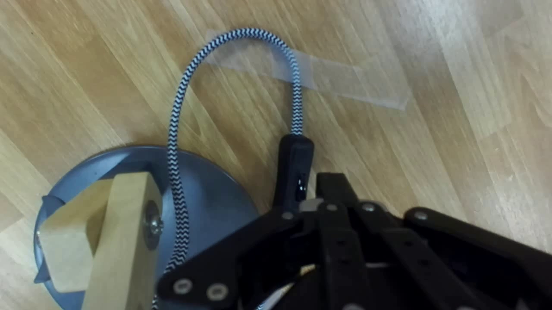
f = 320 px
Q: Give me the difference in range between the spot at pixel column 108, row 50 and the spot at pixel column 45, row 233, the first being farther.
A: About 6.4 cm.
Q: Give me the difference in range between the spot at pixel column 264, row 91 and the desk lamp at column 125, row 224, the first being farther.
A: About 6.7 cm.
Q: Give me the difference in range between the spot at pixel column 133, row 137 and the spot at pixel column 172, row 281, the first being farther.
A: About 10.2 cm.
